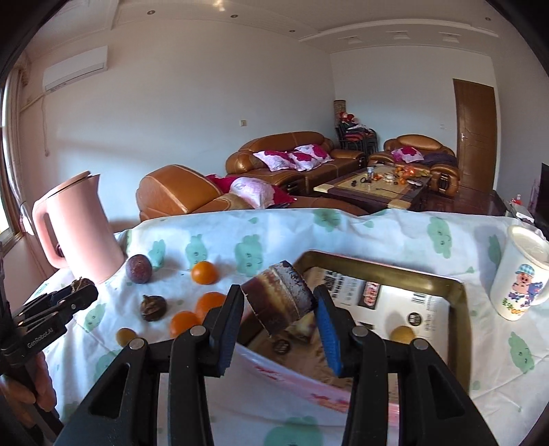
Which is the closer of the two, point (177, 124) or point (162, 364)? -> point (162, 364)
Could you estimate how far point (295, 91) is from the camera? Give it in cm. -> about 302.6 cm
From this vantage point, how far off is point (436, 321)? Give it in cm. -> about 17.1 cm
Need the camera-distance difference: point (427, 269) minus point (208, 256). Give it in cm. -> about -8.9 cm
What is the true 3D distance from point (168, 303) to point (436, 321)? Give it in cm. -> about 34.3 cm
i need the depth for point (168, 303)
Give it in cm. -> about 25.9 cm
